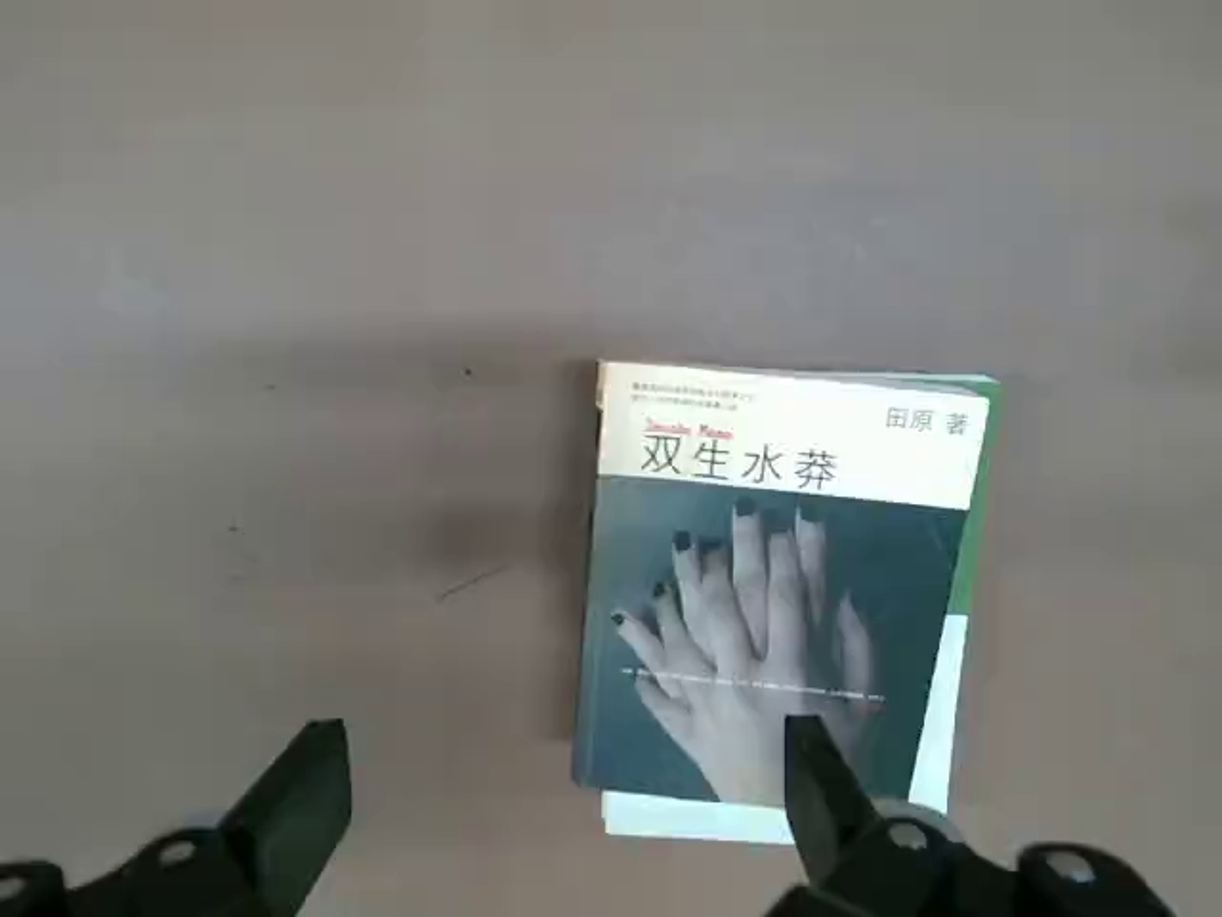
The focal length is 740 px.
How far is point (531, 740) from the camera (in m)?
0.42
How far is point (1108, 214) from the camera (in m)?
0.35
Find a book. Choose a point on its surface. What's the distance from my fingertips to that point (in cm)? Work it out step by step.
Where the fingertips would meet: pixel (572, 721), depth: about 15.6 cm
Book: pixel (787, 524), depth: about 33.4 cm
Forward = object depth - fingertip depth = 33.4 - 15.6 = 17.8 cm
Right of the fingertips: about 8.7 cm
Down from the fingertips: about -2.6 cm
Total distance = sqrt(forward^2 + right^2 + down^2) = sqrt(17.8^2 + 8.7^2 + (-2.6)^2) = 20.0 cm
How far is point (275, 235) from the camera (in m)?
0.37
